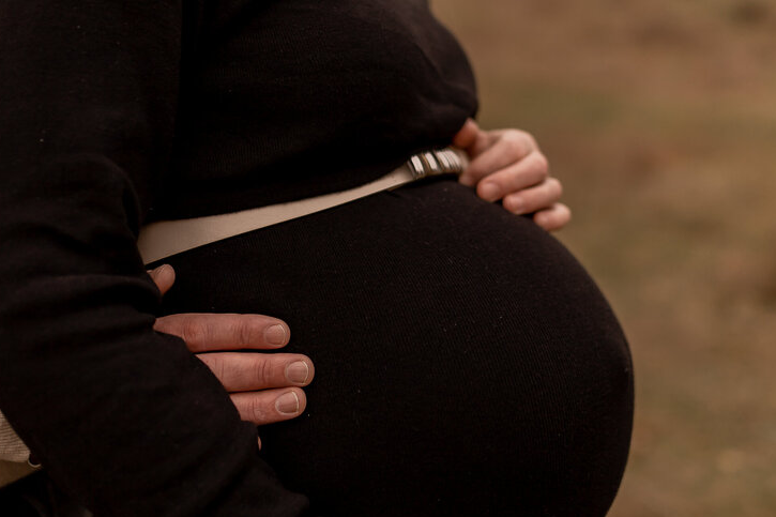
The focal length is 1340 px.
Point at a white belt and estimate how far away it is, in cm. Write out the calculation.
Location: (277, 213)
Edge pixels: (138, 248), (468, 158)
Span in the image = sqrt((468 - 138)**2 + (248 - 158)**2) = 342 px
Real span ~ 21.0 cm
Depth = focal length * real span / span in the image = 1340 * 21.0 / 342 = 82.3 cm
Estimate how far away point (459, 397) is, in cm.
82.6
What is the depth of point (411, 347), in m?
0.82
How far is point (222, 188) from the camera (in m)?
0.82
